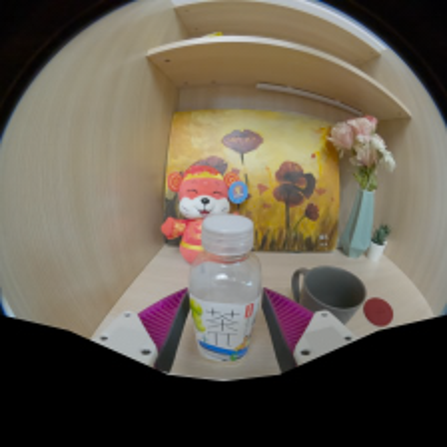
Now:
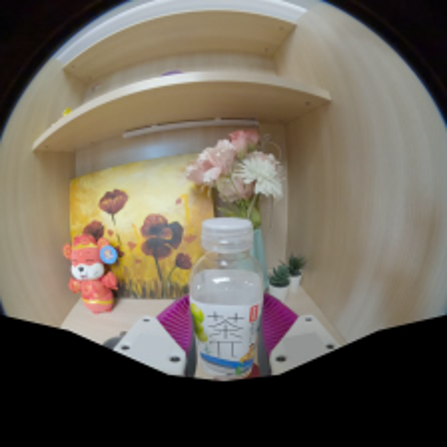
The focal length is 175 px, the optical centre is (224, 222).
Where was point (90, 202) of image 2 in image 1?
[208, 137]
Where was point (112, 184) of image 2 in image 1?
[242, 125]
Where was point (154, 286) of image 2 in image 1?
[278, 235]
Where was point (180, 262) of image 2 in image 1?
[309, 212]
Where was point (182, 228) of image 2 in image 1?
[315, 180]
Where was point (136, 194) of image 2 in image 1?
[272, 139]
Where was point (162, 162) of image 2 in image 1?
[297, 119]
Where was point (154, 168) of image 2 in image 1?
[290, 122]
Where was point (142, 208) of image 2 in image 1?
[279, 154]
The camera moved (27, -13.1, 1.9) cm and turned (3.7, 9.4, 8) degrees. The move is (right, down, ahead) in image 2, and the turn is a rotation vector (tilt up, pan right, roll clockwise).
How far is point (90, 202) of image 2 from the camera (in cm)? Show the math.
In image 1: (208, 137)
Lens distortion: too large to triangulate
Depth ≈ 41.9 cm
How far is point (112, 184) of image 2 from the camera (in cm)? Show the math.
In image 1: (242, 125)
Lens distortion: too large to triangulate
Depth ≈ 42.5 cm
